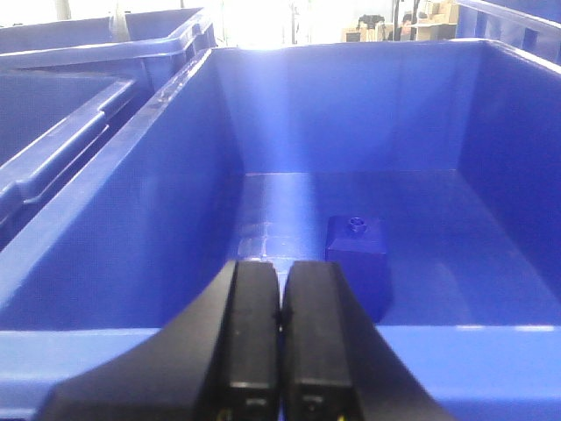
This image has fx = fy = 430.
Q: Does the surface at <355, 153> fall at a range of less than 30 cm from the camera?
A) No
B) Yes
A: A)
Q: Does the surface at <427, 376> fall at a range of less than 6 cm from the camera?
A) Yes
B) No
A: B)
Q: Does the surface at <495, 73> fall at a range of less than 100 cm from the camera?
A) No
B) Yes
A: B)
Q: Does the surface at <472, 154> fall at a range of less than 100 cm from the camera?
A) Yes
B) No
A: A)
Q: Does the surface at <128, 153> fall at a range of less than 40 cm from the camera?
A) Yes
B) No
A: A)
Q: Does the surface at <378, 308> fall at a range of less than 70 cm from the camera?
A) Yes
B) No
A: A)
